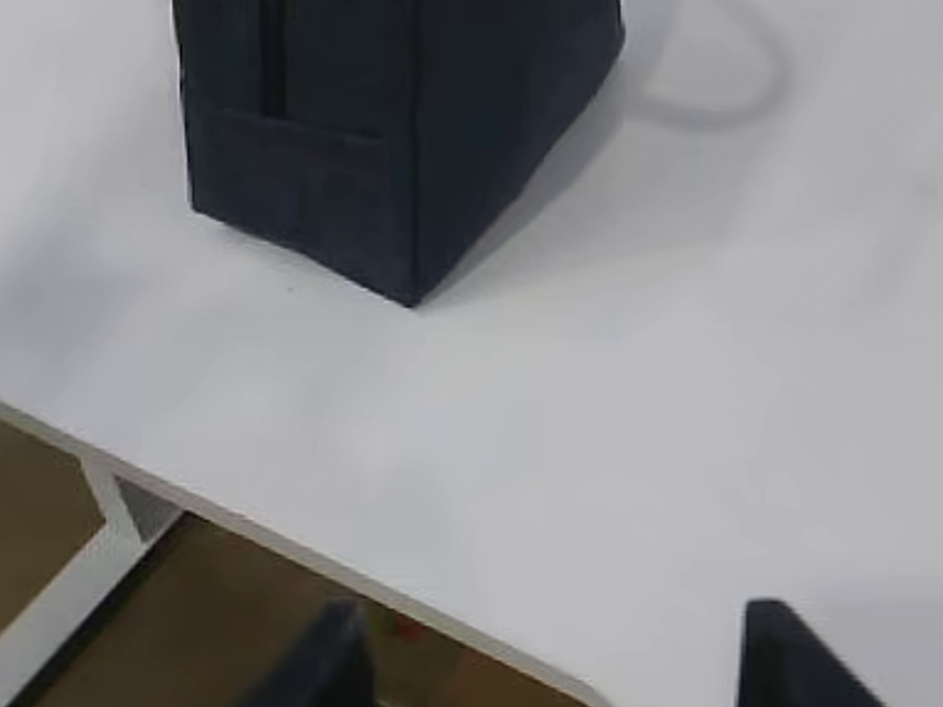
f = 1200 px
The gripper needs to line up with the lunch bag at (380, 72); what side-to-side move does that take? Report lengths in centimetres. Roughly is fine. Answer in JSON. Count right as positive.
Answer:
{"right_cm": -6}
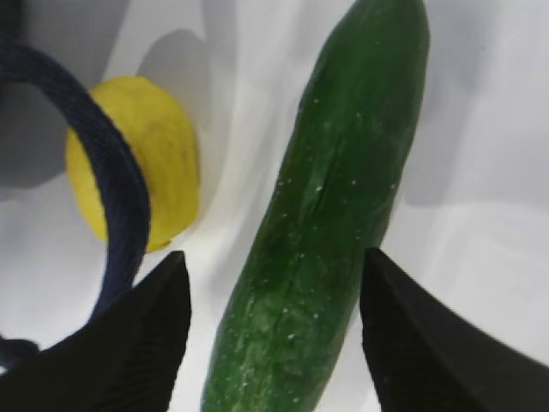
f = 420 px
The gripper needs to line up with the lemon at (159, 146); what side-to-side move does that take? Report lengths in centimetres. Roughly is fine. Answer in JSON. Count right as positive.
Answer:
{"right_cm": -5}
